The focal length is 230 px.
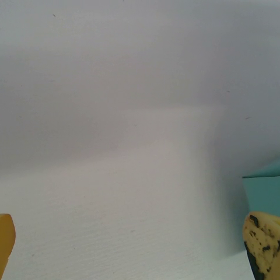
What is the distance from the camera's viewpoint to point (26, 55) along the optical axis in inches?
7.37

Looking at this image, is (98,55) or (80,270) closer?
(80,270)

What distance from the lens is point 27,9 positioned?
19.6cm

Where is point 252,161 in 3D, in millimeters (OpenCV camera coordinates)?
(128, 25, 268)

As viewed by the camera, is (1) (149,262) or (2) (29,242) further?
(1) (149,262)

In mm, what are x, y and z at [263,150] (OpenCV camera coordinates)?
(146, 13, 279)

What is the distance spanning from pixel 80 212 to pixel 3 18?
0.174 meters

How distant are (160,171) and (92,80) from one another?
0.344ft

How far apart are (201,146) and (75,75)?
14.3 cm

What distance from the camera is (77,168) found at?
0.605 feet

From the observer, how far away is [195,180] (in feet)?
0.754

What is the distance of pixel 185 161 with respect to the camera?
230 millimetres

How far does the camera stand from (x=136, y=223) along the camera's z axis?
19.5 centimetres

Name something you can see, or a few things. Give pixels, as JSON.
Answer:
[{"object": "box", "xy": [279, 189]}]

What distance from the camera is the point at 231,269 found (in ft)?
0.735

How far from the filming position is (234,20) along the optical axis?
31.1cm

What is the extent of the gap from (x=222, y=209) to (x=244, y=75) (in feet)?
0.555

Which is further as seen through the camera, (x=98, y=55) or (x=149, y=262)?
(x=98, y=55)
